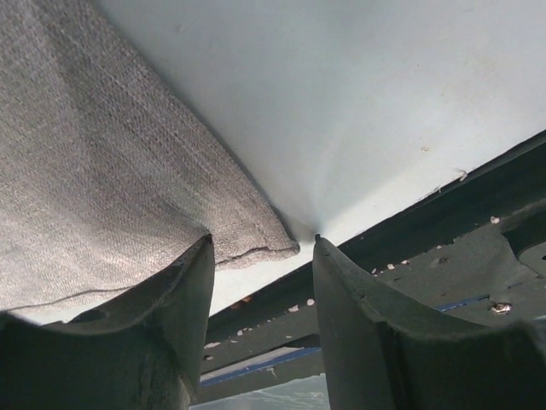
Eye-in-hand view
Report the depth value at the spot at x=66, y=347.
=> That's 0.043 m.
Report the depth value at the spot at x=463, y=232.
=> That's 0.147 m.
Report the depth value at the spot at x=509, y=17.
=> That's 0.080 m.
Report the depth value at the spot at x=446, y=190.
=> That's 0.131 m.
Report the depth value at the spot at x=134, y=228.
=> That's 0.143 m.
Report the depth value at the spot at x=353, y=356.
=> That's 0.086 m.
